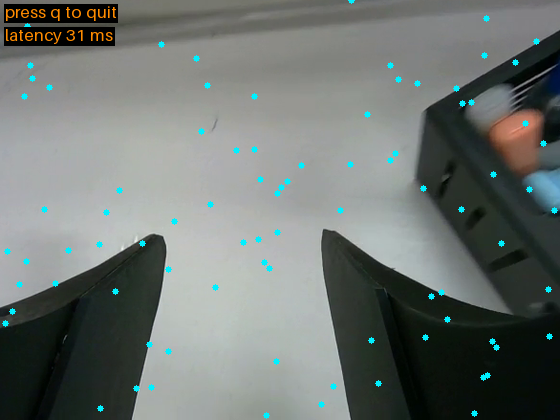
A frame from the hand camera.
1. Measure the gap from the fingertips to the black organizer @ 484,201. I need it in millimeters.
146
